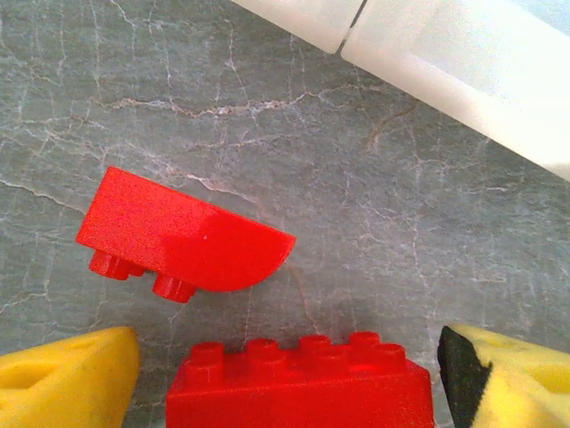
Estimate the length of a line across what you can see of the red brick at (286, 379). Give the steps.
True size ≈ 6.1 cm
Opposite edges: (175, 379), (429, 379)
Size in pixels = 429 − 175 = 254 px
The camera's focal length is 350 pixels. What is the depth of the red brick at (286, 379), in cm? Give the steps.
Distance from the camera = focal length × true size / size in pixels = 350 × 6.1 / 254 = 8.4 cm
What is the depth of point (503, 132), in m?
0.099
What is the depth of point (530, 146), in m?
0.099
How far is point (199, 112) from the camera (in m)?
0.117
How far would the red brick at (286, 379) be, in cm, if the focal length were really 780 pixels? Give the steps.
Distance from the camera = focal length × true size / size in pixels = 780 × 6.1 / 254 = 18.7 cm
